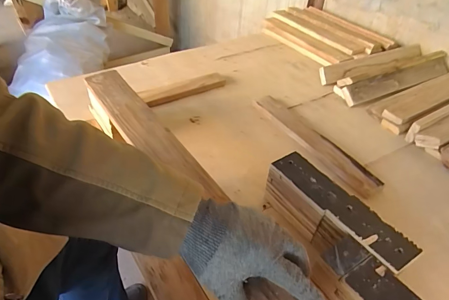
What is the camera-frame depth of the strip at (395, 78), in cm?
87.6
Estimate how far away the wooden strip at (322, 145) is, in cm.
70.2
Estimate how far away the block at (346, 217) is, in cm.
51.2
